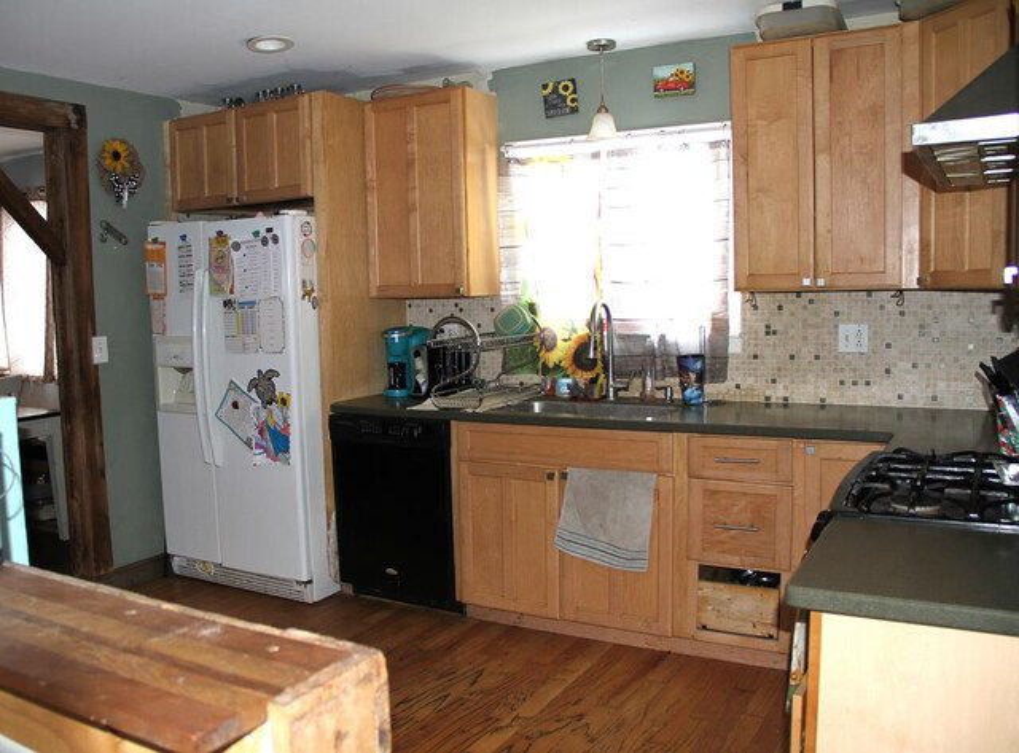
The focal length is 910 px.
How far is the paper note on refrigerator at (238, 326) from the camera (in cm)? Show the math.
Edge pixels: (239, 301), (240, 353)
Physical span ≈ 22.8 cm
Apparent span = √((240 − 239)² + (353 − 301)²) = 52 px
Depth = focal length × physical span / apparent span = 910 × 22.8 / 52 = 399.0 cm
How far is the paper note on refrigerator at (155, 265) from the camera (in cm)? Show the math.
Edge pixels: (154, 242), (156, 295)
Physical span ≈ 24.5 cm
Apparent span = √((156 − 154)² + (295 − 242)²) = 53 px
Depth = focal length × physical span / apparent span = 910 × 24.5 / 53 = 420.7 cm
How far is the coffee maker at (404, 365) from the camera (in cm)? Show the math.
Edge pixels: (407, 325), (407, 397)
Physical span ≈ 32.6 cm
Apparent span = 397 − 325 = 72 px
Depth = focal length × physical span / apparent span = 910 × 32.6 / 72 = 412.0 cm
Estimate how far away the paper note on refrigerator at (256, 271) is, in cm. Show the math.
Edge pixels: (255, 237), (255, 300)
Physical span ≈ 26.8 cm
Apparent span = 300 − 237 = 63 px
Depth = focal length × physical span / apparent span = 910 × 26.8 / 63 = 387.1 cm
